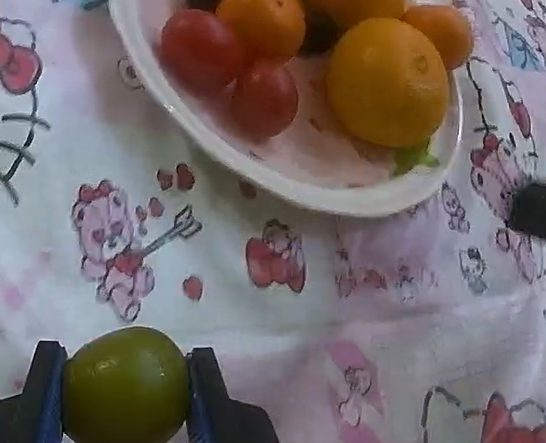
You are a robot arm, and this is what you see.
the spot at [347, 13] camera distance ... 254 mm
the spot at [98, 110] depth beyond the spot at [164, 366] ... 88 mm
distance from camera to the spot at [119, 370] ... 102 mm
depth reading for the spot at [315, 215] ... 230 mm
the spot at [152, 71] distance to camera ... 198 mm
